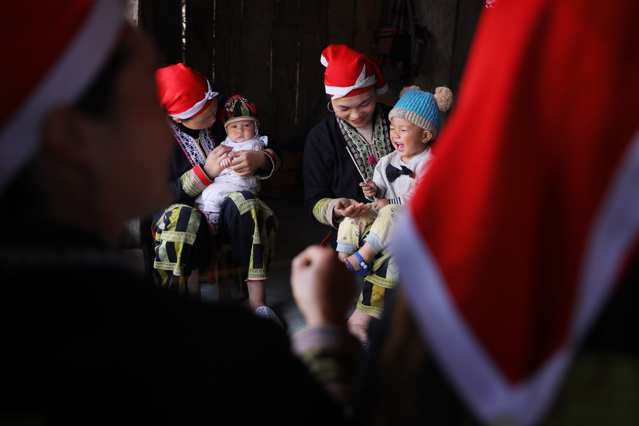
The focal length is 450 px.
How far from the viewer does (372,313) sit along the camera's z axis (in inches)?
90.8

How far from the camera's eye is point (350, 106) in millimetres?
2463

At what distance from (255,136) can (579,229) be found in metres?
2.33

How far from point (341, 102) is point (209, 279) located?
4.14 ft

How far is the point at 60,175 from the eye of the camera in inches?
22.4

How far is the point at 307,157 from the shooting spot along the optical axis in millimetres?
2680

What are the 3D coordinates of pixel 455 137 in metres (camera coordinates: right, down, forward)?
(0.16, -0.09, 0.51)

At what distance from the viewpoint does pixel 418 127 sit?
236cm

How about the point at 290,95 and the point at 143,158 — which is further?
the point at 290,95

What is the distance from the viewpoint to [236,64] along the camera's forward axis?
535cm

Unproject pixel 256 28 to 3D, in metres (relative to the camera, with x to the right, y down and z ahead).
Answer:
(-0.75, -2.19, 5.29)

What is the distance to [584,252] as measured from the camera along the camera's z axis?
50 cm

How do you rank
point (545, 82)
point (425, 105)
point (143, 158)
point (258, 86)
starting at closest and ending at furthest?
point (545, 82)
point (143, 158)
point (425, 105)
point (258, 86)

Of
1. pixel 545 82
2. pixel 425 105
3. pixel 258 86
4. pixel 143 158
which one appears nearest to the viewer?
pixel 545 82

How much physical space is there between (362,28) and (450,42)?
1138 millimetres

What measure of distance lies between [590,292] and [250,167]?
6.94ft

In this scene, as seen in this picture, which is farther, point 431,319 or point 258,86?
point 258,86

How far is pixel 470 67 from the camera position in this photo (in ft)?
1.77

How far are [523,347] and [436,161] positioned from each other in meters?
0.24

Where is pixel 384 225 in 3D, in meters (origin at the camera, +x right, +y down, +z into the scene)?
(0.32, 0.06, 2.20)

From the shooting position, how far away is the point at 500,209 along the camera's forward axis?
491mm

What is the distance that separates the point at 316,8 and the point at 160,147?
17.4ft

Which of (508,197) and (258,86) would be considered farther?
(258,86)
